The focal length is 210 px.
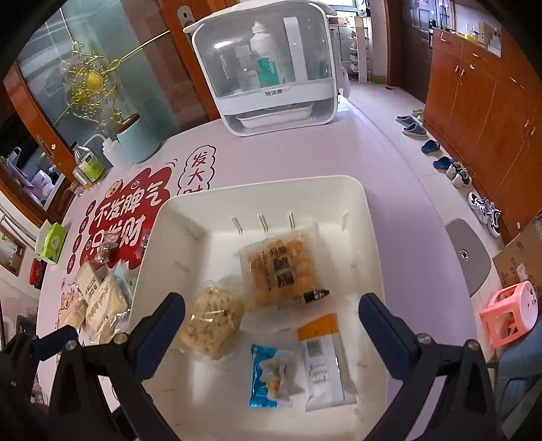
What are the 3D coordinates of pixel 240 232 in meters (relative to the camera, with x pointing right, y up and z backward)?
(-0.043, 0.001, -0.279)

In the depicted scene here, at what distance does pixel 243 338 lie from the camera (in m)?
0.21

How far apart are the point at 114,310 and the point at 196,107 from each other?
0.55m

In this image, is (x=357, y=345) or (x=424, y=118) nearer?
(x=357, y=345)

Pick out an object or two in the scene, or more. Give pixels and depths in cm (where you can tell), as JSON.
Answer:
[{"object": "white bin", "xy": [352, 190], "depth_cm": 19.5}, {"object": "orange cracker pack", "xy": [277, 271], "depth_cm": 19.7}, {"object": "blue candy pack", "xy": [269, 380], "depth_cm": 15.9}, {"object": "white-orange sachet", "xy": [323, 363], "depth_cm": 16.4}, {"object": "white clear-lidded appliance", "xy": [267, 74]}, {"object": "pale puffed pack", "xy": [211, 320], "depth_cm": 20.1}]

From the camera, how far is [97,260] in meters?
0.29

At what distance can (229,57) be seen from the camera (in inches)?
10.57

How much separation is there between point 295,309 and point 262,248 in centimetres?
7.6

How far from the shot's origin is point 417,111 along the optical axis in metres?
1.40

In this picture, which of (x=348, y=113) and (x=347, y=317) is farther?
(x=348, y=113)

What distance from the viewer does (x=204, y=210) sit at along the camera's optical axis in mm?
248

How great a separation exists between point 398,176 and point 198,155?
0.40m

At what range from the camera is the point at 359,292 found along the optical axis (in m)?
0.20

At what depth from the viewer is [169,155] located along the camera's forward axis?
1.510 ft

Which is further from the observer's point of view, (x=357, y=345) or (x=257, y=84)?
(x=257, y=84)

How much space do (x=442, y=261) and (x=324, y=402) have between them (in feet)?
0.71

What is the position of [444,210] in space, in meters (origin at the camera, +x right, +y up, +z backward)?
(1.049, 0.142, -0.922)

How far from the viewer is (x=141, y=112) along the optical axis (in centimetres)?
46.8
